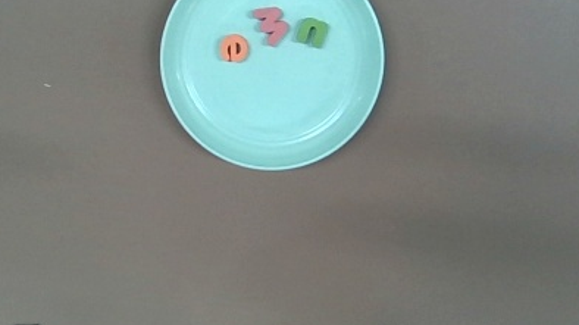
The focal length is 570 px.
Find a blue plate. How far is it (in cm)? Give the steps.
Pixel: (279, 109)
Edge pixels: (160, 58), (382, 58)
Apparent span = 382 - 160 = 222 px
True span ≈ 19.6 cm
Distance from the camera = focal length × true span / apparent span = 570 × 19.6 / 222 = 50.3 cm
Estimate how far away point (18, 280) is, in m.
0.61
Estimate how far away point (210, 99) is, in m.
0.53
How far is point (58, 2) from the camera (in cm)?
52.3
